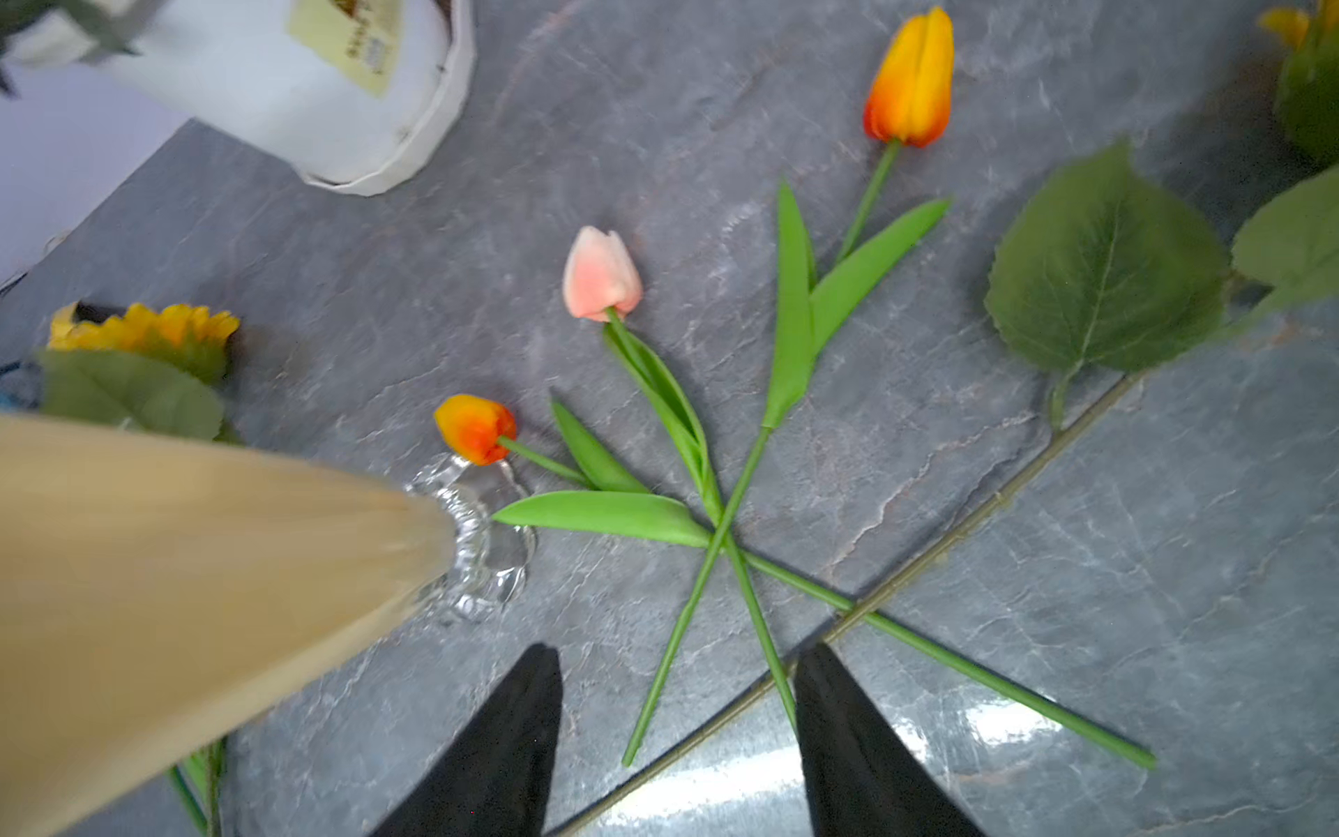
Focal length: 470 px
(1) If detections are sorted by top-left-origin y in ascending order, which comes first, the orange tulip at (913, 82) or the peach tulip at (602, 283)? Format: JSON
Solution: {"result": "the orange tulip"}
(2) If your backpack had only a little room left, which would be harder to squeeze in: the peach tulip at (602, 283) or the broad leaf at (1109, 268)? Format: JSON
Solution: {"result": "the broad leaf"}
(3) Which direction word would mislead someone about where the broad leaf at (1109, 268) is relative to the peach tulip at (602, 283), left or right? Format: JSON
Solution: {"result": "left"}
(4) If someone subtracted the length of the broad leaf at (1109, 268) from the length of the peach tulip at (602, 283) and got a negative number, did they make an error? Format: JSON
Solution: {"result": "no"}
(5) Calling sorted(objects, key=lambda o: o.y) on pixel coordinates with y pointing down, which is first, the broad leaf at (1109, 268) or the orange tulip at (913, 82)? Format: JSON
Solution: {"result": "the orange tulip"}
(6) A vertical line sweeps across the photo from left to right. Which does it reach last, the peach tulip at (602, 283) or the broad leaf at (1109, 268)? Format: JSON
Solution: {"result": "the broad leaf"}
